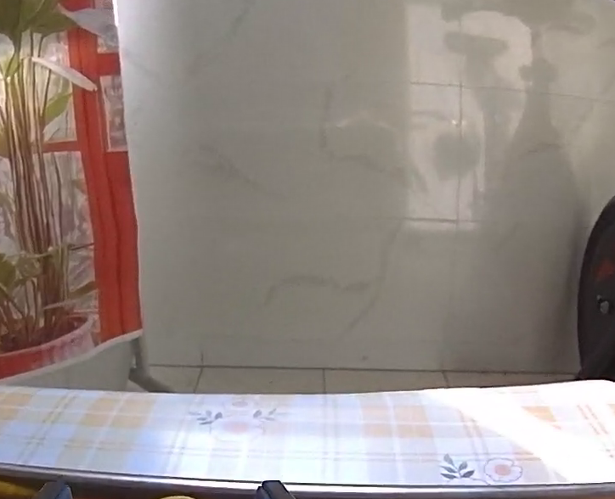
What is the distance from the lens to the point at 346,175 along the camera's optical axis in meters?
1.478

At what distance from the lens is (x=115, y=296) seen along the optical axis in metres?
1.270

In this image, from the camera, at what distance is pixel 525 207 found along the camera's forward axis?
152.5 cm

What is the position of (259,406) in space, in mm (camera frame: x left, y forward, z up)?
(37, 499, -126)

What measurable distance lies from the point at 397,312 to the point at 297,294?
0.845 feet

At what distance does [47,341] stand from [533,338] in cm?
121.0

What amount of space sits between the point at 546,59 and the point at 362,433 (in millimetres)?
1262

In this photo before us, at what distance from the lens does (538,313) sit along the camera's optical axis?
5.255 feet

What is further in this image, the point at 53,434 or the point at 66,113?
the point at 66,113

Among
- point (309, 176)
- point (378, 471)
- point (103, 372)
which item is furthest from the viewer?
point (309, 176)

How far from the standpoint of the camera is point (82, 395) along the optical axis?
0.510m

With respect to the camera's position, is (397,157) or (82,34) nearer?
(82,34)

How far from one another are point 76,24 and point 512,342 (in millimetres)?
1285

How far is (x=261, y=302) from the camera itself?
154.4 centimetres

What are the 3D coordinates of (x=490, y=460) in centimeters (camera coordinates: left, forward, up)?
(-13.5, 42.2, -14.2)

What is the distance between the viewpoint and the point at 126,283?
1285mm

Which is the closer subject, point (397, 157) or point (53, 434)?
point (53, 434)

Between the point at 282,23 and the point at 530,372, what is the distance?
1082 mm

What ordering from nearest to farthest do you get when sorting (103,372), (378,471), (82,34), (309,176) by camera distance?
(378,471) < (82,34) < (103,372) < (309,176)

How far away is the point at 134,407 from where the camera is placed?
1.609 feet

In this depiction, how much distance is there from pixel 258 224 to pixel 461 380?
2.212 feet

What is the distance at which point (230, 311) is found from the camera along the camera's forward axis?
5.072ft

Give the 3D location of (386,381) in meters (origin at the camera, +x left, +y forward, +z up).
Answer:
(-0.207, 1.610, -0.331)
